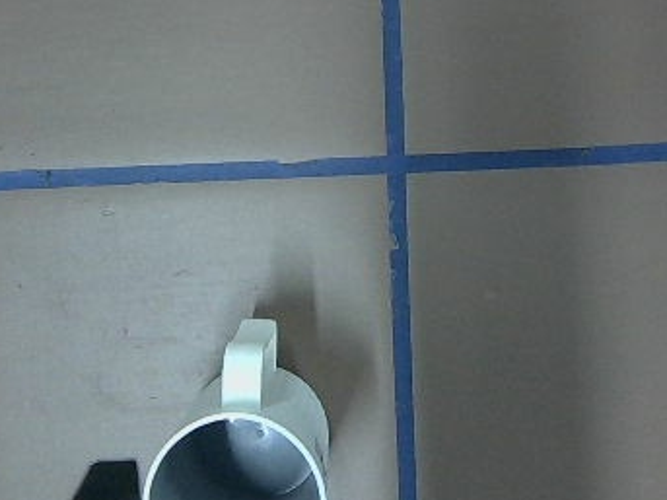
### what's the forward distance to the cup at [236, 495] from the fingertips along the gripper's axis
306 millimeters

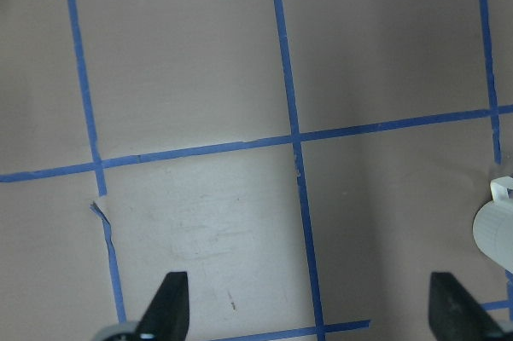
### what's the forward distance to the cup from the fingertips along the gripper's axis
248 millimeters

